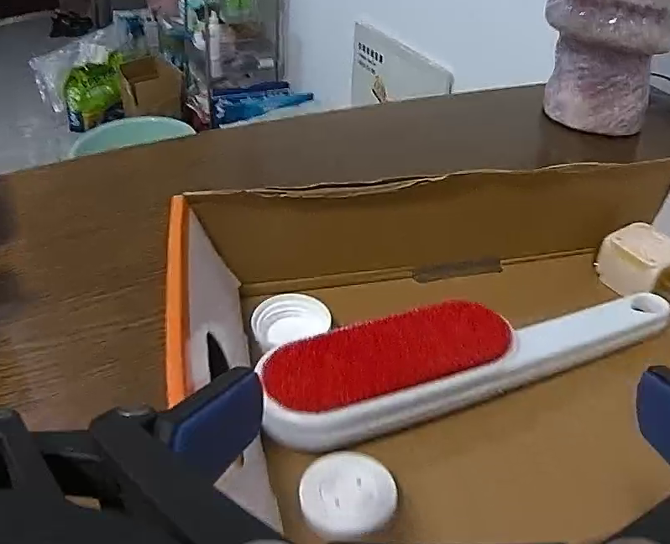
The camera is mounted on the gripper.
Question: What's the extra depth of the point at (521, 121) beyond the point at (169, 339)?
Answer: 35.4 centimeters

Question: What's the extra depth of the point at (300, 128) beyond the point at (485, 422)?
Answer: 26.9 centimeters

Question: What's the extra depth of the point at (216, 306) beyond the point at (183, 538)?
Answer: 22.9 centimeters

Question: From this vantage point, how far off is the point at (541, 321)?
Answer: 31.6 centimeters

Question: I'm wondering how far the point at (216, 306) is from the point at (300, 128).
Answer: 29.8 centimeters

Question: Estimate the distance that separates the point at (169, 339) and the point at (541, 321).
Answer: 19.0 centimeters

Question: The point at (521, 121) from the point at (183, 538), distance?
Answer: 58.4 centimeters

